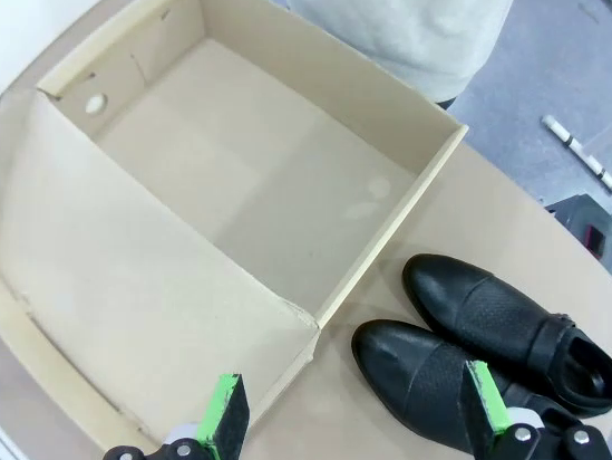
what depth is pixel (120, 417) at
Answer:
The photo places pixel (120, 417) at a depth of 30.2 cm.
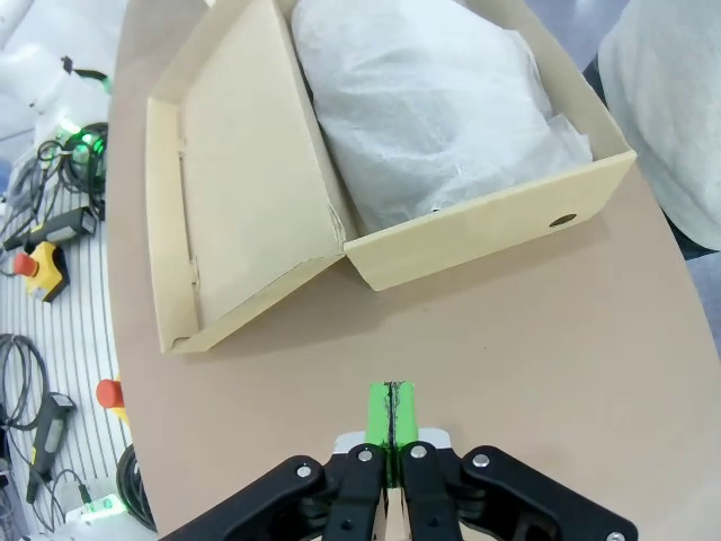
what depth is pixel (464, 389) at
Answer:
The photo places pixel (464, 389) at a depth of 30.1 cm.
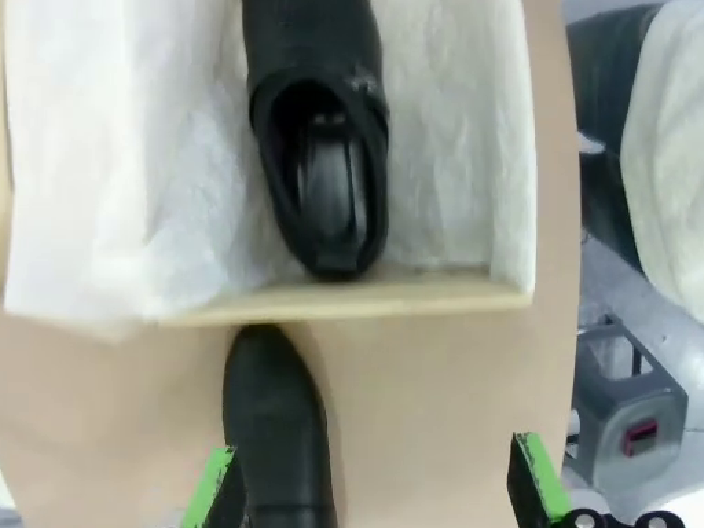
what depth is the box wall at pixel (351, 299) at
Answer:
The photo places the box wall at pixel (351, 299) at a depth of 24.8 cm.
